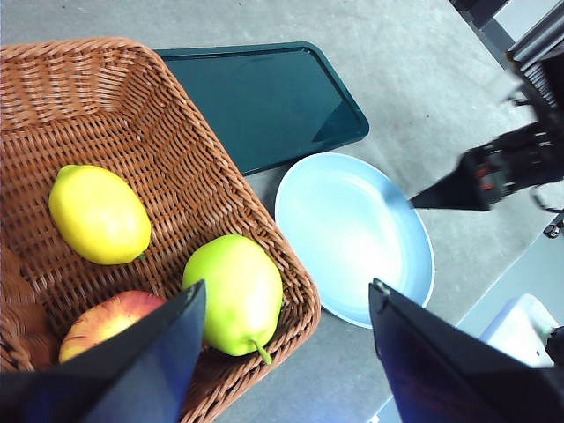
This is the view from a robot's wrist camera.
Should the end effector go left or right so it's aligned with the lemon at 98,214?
Left.
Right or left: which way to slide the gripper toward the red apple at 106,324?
Left.
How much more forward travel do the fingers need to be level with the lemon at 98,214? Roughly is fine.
14 cm.
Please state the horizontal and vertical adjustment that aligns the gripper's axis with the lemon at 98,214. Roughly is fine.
Left 13 cm; down 2 cm.
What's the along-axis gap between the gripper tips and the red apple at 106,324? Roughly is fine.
8 cm.
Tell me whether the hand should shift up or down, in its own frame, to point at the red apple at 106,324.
Down.
